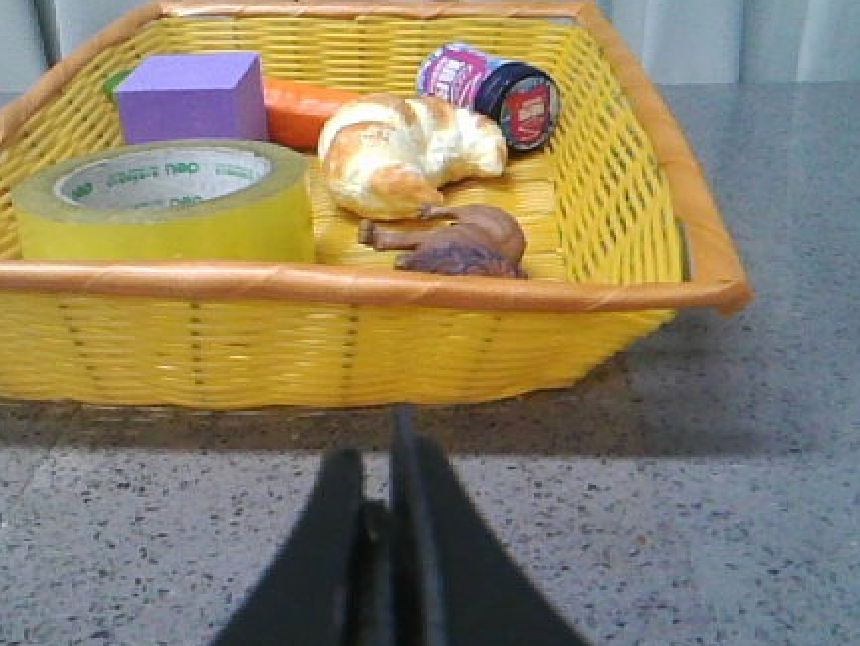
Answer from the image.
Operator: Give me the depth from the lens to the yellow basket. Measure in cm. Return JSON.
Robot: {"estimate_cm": 28.9}
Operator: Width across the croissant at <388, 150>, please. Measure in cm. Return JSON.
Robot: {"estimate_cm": 9.7}
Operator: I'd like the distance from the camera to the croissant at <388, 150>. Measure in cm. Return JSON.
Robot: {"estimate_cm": 45.2}
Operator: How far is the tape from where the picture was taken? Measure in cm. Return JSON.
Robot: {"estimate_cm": 34.3}
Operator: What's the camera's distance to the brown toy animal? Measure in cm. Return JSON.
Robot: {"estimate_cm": 35.5}
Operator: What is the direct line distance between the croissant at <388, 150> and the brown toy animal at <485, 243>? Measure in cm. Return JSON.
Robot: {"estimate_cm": 11.1}
